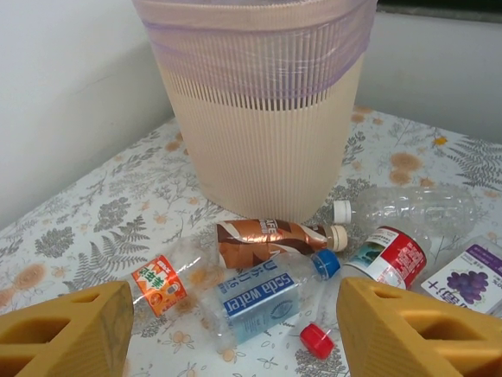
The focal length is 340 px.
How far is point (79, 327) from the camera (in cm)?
6.7
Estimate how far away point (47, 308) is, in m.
0.075
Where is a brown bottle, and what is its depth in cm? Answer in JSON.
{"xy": [270, 238], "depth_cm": 40.4}
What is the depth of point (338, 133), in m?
0.397
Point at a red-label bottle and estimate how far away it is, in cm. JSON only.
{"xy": [391, 256], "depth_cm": 34.9}
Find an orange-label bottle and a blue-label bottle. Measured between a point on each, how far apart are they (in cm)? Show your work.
Orange-label bottle: pixel (162, 284), depth ≈ 37.2 cm
Blue-label bottle: pixel (257, 296), depth ≈ 34.4 cm
Difference in the image plane ≈ 10.3 cm
Depth difference = 37.2 − 34.4 = 2.8 cm
Distance = √(difference in the image plane² + depth difference²) = √(10.3² + 2.8²) = 10.7 cm
